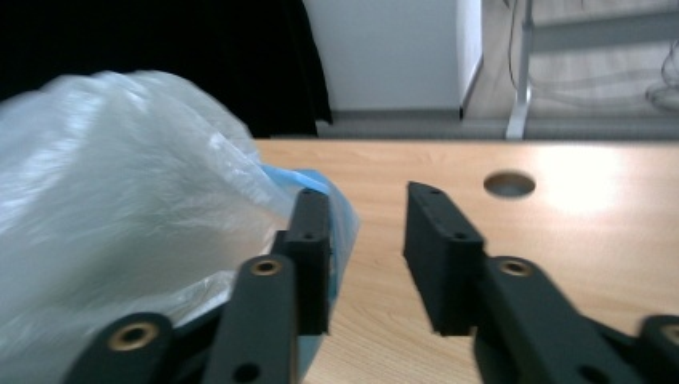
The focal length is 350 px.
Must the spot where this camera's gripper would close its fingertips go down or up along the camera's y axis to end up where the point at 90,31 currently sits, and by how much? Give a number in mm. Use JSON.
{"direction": "up", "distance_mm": 497}

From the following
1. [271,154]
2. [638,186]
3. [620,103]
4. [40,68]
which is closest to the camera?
[638,186]

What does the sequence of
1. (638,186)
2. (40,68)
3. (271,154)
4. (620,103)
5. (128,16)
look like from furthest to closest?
1. (620,103)
2. (128,16)
3. (40,68)
4. (271,154)
5. (638,186)

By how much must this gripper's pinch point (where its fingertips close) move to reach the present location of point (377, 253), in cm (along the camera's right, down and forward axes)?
(2.7, 5.2, 21.4)

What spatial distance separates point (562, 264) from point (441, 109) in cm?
160.8

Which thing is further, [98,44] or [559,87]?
[559,87]

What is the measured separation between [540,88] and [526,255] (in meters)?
1.88

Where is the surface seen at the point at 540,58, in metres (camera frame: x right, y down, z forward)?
(1.240, -0.819, 2.126)

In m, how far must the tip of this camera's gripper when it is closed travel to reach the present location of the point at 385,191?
0.29

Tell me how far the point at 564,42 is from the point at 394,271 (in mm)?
1634

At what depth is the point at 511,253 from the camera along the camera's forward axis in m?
0.29

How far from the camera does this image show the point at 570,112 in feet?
5.19

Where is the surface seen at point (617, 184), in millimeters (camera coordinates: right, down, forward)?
(262, -6, 325)

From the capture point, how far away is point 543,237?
0.970 feet

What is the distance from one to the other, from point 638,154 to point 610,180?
0.179ft

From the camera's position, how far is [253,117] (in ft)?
5.43

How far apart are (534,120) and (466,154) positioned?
141.6 centimetres

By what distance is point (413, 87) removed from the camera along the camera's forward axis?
1.76 m

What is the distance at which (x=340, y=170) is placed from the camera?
1.510 feet

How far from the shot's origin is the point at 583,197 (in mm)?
321

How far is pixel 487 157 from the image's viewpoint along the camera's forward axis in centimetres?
40.7

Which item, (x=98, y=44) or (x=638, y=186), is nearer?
(x=638, y=186)

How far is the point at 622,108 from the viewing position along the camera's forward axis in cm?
151.5

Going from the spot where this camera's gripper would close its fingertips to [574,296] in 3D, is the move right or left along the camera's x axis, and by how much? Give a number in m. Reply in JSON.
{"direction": "right", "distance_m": 0.160}

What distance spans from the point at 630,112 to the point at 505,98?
52.2cm

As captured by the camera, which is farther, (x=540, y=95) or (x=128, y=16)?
(x=540, y=95)

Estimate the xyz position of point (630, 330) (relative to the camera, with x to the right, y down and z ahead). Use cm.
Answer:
(18.7, 8.9, 22.1)
